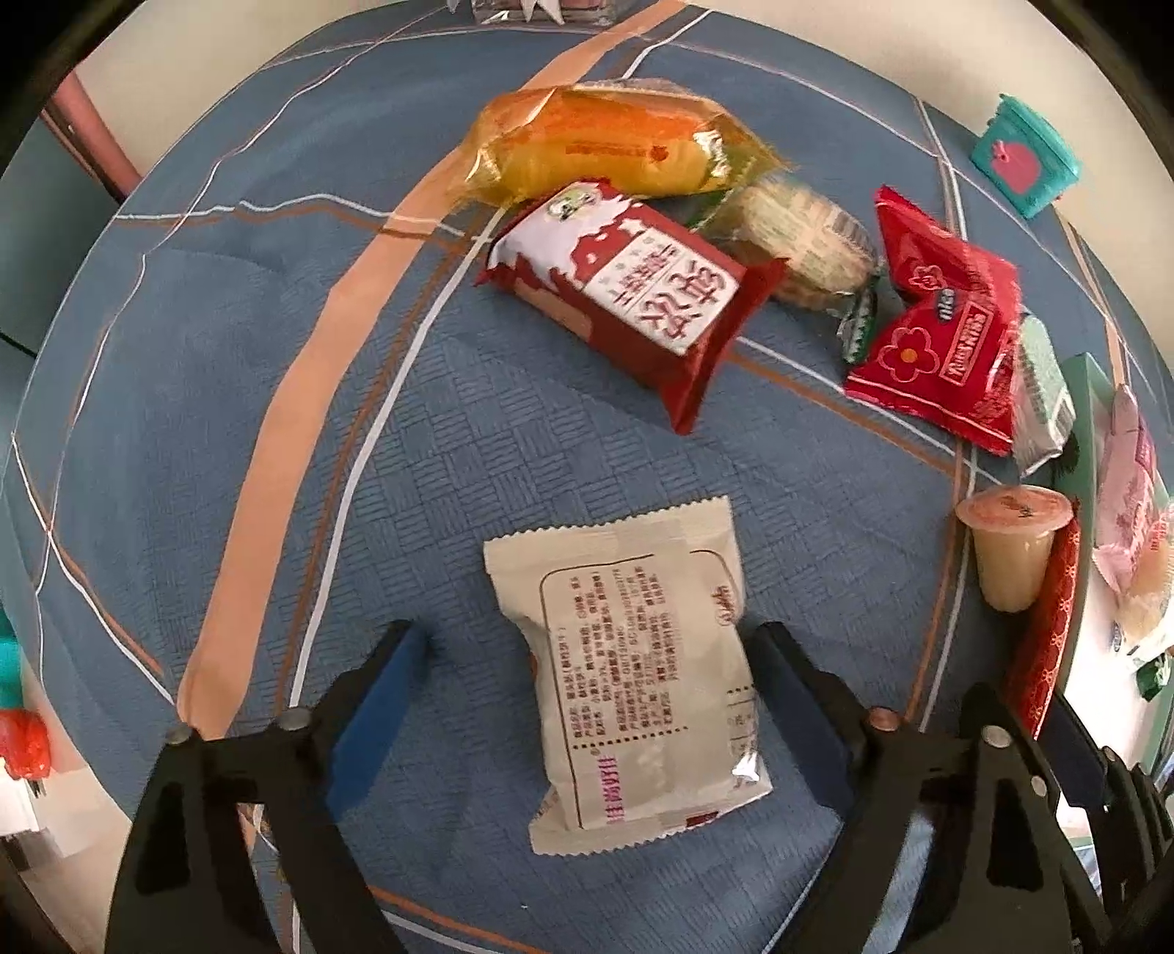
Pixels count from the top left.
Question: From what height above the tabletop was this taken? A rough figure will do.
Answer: Roughly 5 inches.

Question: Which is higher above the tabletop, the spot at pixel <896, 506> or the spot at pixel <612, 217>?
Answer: The spot at pixel <612, 217>.

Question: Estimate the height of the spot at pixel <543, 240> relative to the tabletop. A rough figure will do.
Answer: Roughly 1 inch.

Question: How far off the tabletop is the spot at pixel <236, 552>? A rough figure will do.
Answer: Roughly 0 inches.

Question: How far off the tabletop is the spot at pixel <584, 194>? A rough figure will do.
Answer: Roughly 1 inch.

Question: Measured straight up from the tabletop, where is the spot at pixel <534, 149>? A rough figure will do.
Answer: Roughly 1 inch.

